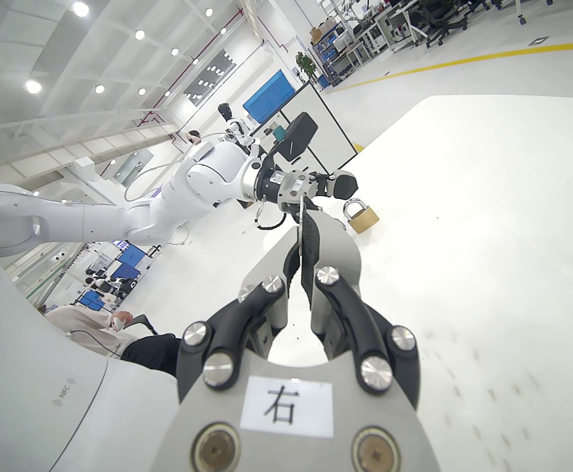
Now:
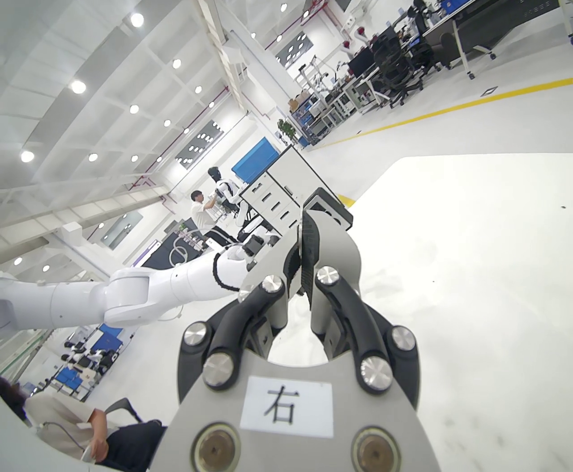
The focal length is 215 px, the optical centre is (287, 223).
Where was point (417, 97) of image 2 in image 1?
[458, 38]
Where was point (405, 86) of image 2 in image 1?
[447, 22]
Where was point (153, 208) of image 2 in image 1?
[163, 147]
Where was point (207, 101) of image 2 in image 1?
[218, 26]
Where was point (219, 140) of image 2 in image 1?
[230, 73]
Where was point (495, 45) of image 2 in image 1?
out of view
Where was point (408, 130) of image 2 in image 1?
[443, 75]
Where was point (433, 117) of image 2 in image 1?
[472, 62]
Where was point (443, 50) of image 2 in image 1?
out of view
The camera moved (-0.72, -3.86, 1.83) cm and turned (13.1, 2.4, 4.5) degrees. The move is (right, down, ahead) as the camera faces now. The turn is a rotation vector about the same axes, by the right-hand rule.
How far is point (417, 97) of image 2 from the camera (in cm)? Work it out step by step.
Match in image 1: (458, 38)
Lens distortion: too large to triangulate
Depth ~ 324.8 cm
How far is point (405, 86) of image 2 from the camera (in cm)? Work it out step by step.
Match in image 1: (447, 22)
Lens distortion: too large to triangulate
Depth ~ 369.1 cm
